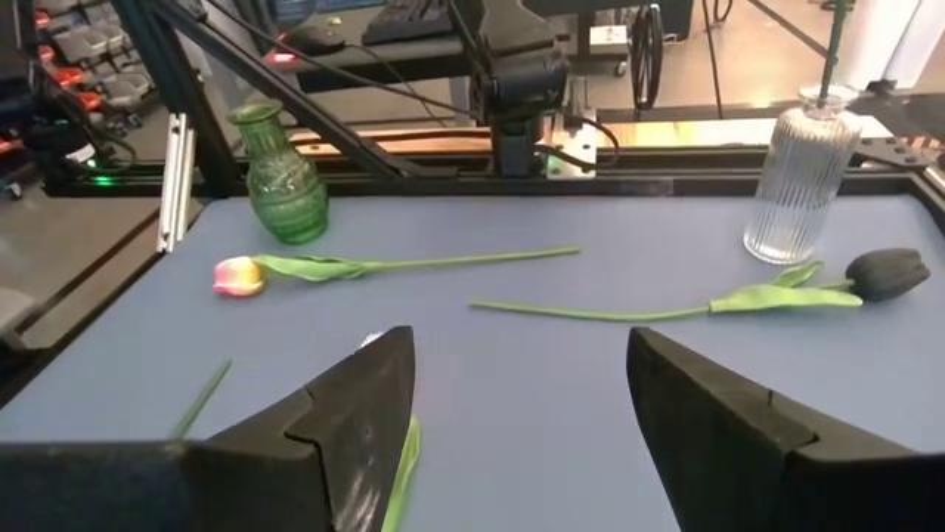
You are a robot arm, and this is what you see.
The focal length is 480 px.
how far ahead along the gripper direction is the green stem at (480, 303)
Reply in plain English. -> Looks like 0.261 m.
how far ahead along the gripper direction is the green vase at (287, 189)
Reply in plain English. -> Looks like 0.354 m.
how far ahead along the gripper direction is the pink tulip at (238, 272)
Reply in plain English. -> Looks like 0.297 m.
how far ahead along the gripper direction is the dark-budded flower at (888, 272)
Reply in plain English. -> Looks like 0.215 m.
side-to-side offset of the dark-budded flower at (888, 272) from fingertips
Reply in plain English. -> Should be 0.277 m to the right.
How far should you strafe to line up with the green stem at (480, 303)? Reply in plain English. -> My estimate is 0.010 m to the left.
